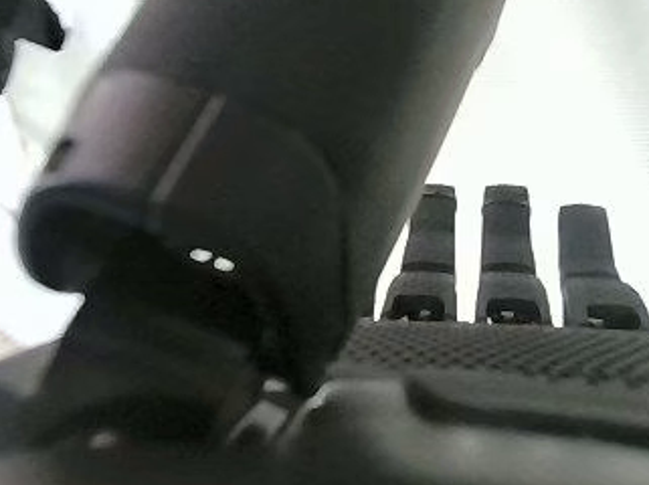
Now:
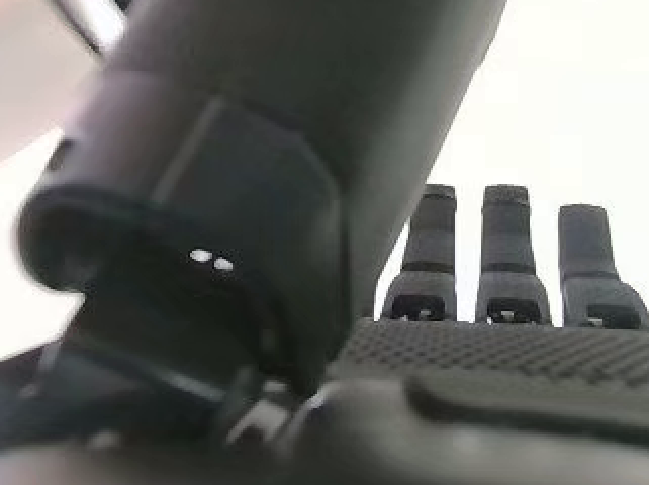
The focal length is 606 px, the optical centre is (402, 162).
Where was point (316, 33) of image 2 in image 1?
on the gripper
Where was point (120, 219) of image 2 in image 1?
on the gripper
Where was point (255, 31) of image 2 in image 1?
on the gripper
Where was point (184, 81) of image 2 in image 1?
on the gripper
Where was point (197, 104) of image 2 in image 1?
on the gripper
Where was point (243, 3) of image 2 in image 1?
on the gripper
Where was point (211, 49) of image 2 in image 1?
on the gripper
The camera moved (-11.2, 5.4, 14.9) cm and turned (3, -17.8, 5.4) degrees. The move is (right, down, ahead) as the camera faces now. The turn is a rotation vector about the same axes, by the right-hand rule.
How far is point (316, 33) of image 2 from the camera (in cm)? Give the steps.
Same point in image 1: it moves with the camera, so can't triangulate
Depth by eye ~ 5.8 cm
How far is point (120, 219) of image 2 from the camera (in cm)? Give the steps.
Same point in image 1: it moves with the camera, so can't triangulate
Depth by eye ~ 4.9 cm
